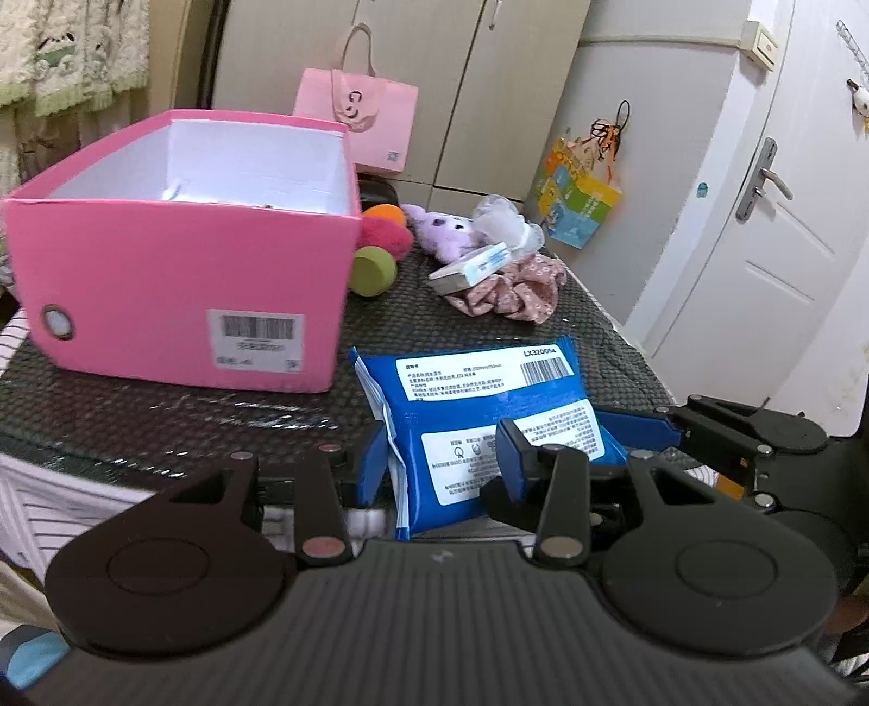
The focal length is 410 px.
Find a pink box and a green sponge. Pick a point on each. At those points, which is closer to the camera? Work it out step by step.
Pink box: at (188, 249), depth ≈ 15.4 cm
Green sponge: at (372, 275), depth ≈ 31.1 cm
Depths: 15.4 < 31.1
Answer: pink box
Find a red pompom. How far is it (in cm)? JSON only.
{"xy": [384, 234], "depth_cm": 35.9}
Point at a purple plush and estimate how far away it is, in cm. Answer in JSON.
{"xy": [445, 236], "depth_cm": 40.2}
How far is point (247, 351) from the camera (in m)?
0.194
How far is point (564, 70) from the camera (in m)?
1.062
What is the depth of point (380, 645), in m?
0.039
